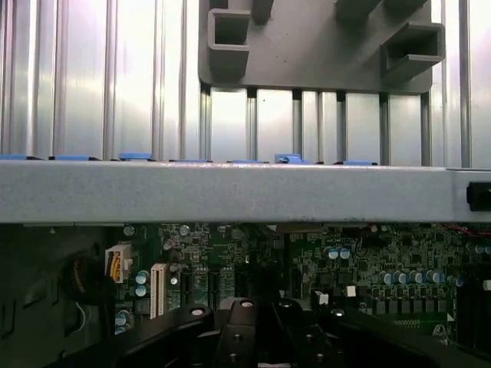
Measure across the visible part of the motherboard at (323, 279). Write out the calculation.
Physical size ≈ 26.9 cm
Endpoints: (111, 274), (464, 283)
Size in pixels = √((464 - 111)² + (283 - 274)²) = 353 px
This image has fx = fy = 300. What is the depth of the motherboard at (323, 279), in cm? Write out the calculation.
Depth = focal length · physical size / size in pixels = 300 · 26.9 / 353 = 22.9 cm
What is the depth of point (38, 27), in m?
0.24
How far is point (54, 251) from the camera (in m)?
0.16
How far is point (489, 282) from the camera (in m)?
0.23
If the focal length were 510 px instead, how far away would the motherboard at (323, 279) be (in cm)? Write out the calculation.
Depth = focal length · physical size / size in pixels = 510 · 26.9 / 353 = 38.9 cm
